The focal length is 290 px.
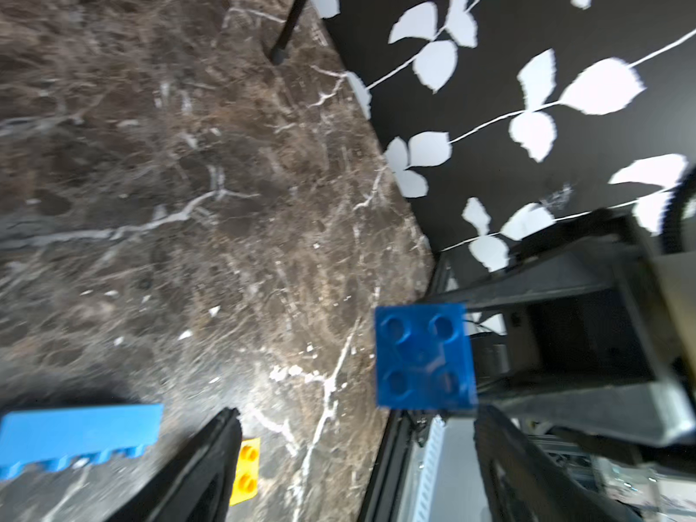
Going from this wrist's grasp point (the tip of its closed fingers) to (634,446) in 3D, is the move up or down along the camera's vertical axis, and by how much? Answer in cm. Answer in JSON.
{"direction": "down", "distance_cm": 2.3}

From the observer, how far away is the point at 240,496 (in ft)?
0.634

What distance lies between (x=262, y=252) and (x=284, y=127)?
6.65 inches

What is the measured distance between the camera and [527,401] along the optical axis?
0.108 metres

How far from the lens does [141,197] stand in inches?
8.79

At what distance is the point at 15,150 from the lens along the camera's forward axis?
0.176 meters

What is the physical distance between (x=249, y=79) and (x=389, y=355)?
358 millimetres

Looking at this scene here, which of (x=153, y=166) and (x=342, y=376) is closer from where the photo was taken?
(x=153, y=166)

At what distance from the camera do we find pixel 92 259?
193 millimetres

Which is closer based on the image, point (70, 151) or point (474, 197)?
point (70, 151)

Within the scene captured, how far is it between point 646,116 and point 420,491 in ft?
2.146

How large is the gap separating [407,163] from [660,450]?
24.27 inches

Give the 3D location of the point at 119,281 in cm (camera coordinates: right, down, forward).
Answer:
(-15.4, 1.3, 20.1)

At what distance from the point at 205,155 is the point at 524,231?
63.9cm

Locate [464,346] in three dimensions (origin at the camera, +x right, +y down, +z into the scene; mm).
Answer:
(41, 28, 103)

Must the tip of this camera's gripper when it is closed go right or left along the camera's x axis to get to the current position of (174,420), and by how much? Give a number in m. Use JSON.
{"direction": "left", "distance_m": 0.122}

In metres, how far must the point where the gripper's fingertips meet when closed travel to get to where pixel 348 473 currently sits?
0.277

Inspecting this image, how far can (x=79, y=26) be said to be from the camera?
0.712 ft

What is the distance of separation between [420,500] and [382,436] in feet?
0.377

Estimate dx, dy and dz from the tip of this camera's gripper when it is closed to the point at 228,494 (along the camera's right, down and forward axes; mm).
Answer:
(-37, 16, -8)

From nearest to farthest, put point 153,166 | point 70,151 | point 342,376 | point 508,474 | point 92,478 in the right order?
point 508,474 < point 92,478 < point 70,151 < point 153,166 < point 342,376

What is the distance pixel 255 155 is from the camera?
0.323 meters

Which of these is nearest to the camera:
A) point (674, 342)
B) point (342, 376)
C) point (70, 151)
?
point (674, 342)

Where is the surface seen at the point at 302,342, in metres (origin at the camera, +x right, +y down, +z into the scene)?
(-0.048, 0.080, 0.312)

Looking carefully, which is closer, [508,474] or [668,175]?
[508,474]

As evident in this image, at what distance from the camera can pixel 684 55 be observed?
0.416 meters

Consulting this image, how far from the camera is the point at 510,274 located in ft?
0.391
